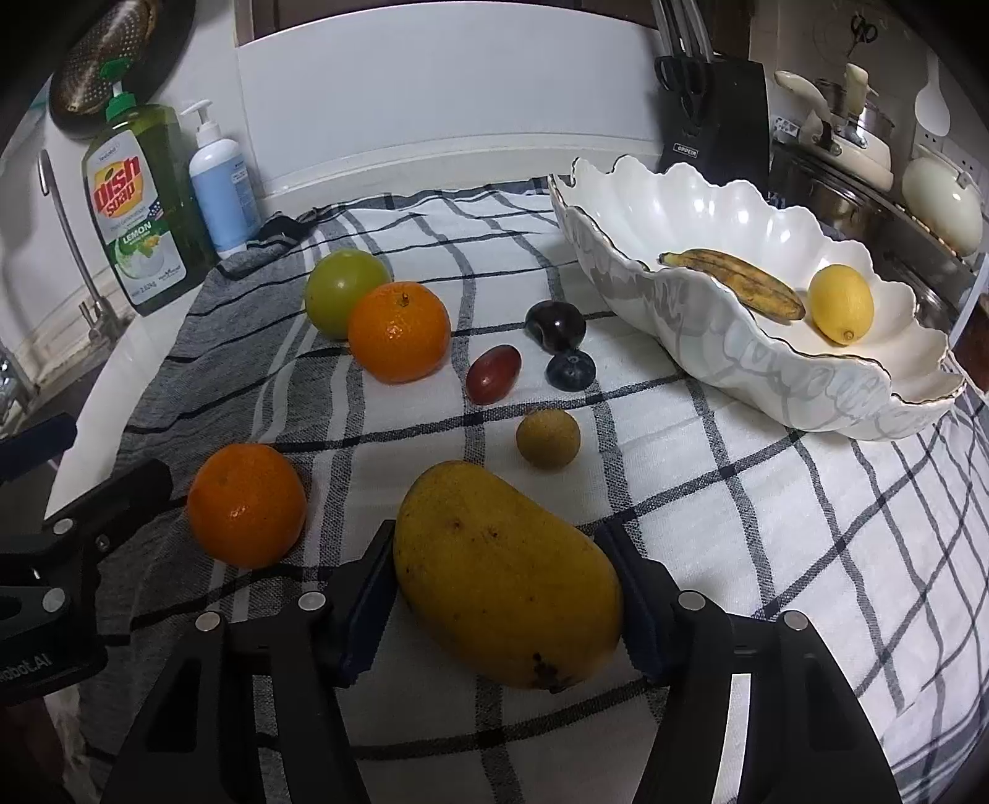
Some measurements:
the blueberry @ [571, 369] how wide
2.3 cm
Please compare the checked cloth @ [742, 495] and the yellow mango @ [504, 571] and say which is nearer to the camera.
The yellow mango
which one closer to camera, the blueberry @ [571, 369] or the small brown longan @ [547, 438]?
The small brown longan
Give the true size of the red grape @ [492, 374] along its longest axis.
3.0 cm
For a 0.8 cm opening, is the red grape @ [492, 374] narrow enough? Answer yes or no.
No
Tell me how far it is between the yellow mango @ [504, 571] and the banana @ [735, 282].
22.3 cm
